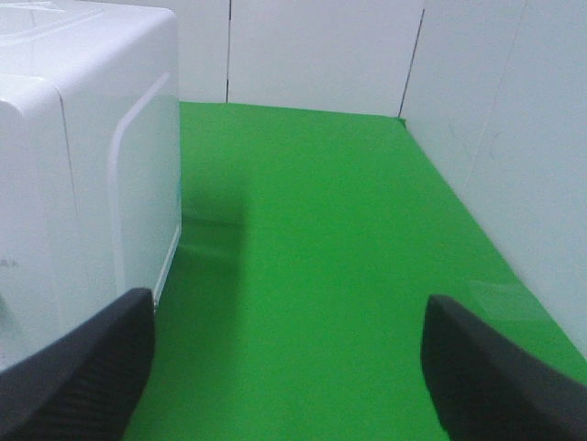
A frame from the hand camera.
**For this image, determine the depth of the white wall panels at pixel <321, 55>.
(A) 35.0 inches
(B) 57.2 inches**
(A)

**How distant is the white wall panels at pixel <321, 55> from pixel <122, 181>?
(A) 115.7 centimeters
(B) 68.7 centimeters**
(B)

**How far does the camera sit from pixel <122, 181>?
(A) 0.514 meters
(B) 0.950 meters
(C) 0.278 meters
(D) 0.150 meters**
(C)

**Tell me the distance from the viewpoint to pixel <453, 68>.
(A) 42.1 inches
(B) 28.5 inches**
(B)

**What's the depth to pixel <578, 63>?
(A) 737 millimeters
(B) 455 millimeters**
(B)

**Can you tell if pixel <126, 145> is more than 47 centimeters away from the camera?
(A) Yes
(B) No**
(B)

